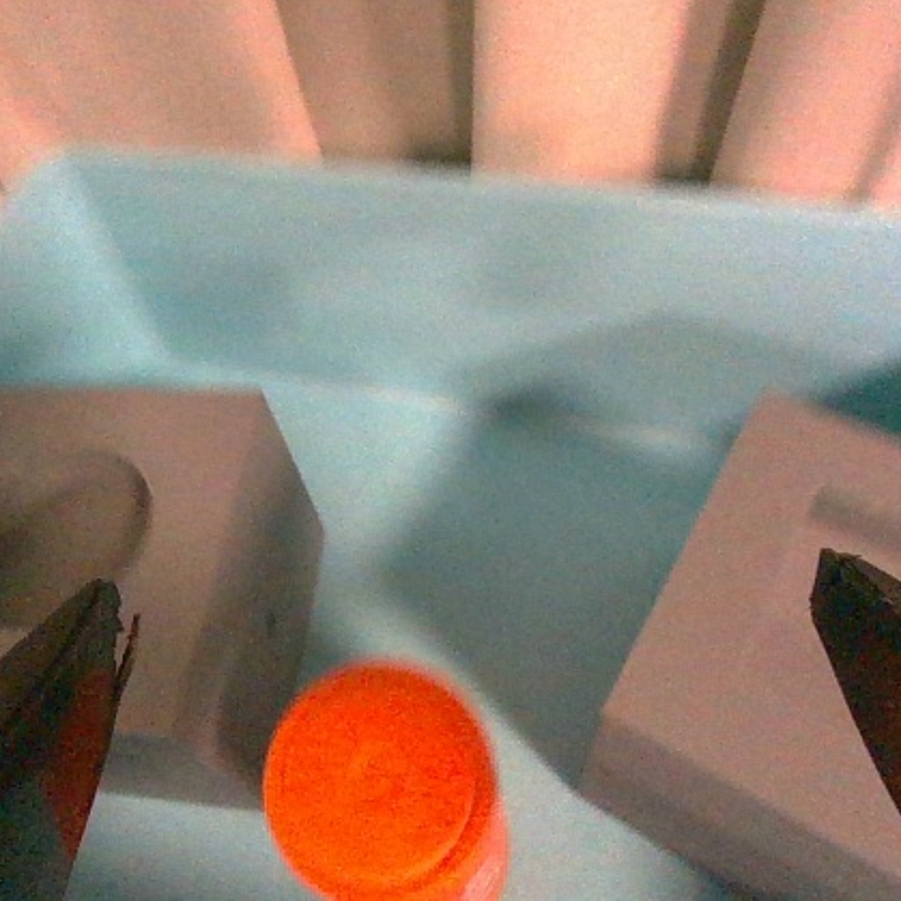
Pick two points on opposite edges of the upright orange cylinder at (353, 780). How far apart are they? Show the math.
Actual size ≈ 4.5 cm
Edges: (263, 780), (497, 780)
Apparent size = 497 - 263 = 234 px
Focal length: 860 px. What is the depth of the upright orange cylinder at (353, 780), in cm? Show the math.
Distance = focal length * actual size / apparent size = 860 * 4.5 / 234 = 16.5 cm
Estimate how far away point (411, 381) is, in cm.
31.8
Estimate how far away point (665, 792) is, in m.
0.185
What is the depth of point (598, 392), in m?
0.290
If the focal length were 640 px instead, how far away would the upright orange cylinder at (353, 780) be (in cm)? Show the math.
Distance = focal length * actual size / apparent size = 640 * 4.5 / 234 = 12.3 cm
